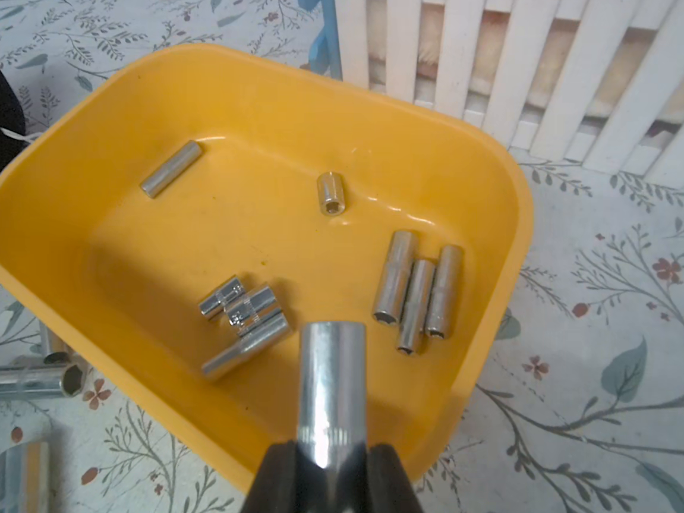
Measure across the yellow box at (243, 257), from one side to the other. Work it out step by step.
Actual span ≈ 17.5 cm
Edges: (175, 434), (314, 74)
Span in the image = √((314 − 175)² + (434 − 74)²) = 386 px
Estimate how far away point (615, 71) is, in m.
0.197
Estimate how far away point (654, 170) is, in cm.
22.5
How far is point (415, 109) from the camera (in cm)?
19.7
